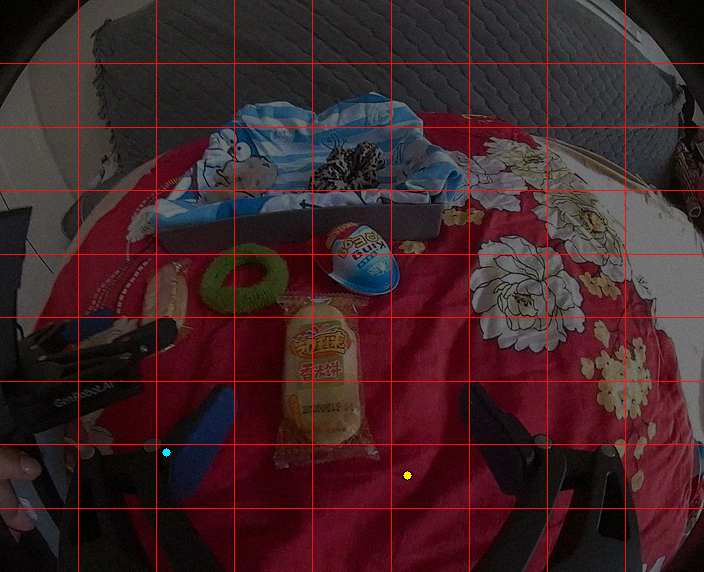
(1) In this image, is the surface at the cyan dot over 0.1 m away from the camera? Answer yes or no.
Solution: No
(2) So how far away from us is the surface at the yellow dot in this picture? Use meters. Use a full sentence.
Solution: The distance from the camera to the surface at the yellow dot is 0.125 m.
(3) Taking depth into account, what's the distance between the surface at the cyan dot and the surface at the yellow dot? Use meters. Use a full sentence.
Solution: The distance separating the surface at the cyan dot and the surface at the yellow dot is roughly 0.119 m.
